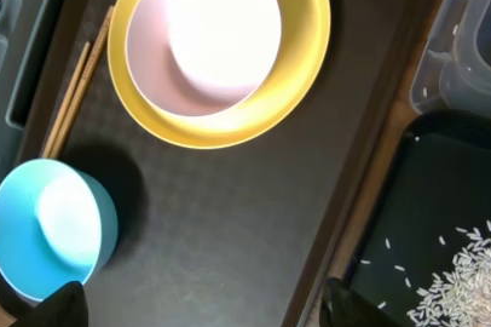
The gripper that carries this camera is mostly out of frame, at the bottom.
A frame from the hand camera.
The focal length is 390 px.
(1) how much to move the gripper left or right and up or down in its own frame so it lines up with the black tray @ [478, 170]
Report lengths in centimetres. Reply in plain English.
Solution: The in-plane displacement from the gripper axis to the black tray @ [478, 170] amounts to 19.0 cm to the right and 3.8 cm down.
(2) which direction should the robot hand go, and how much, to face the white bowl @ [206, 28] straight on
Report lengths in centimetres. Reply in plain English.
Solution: Aligning the claw with the white bowl @ [206, 28] in the end effector's frame takes 0.7 cm to the right and 4.3 cm up.
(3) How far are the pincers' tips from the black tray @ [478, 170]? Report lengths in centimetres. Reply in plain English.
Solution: Measured from the fingertips, the black tray @ [478, 170] is 25.7 cm away.
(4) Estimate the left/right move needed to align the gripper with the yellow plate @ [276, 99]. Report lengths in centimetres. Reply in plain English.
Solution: The arm's lateral step to align the jaws with the yellow plate @ [276, 99] is 6.1 cm to the right.
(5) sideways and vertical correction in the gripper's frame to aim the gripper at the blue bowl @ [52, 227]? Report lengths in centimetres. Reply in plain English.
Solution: The in-plane displacement from the gripper axis to the blue bowl @ [52, 227] amounts to 14.1 cm to the left and 13.8 cm down.
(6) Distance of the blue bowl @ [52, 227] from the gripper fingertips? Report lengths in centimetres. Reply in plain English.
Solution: Distance from the claw tips to the blue bowl @ [52, 227] is estimated at 32.0 cm.
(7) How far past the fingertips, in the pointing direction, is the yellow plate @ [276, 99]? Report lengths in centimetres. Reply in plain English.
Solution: The forward offset of the yellow plate @ [276, 99] from the gripper's fingertips along the gripper's axis is 22.9 cm.
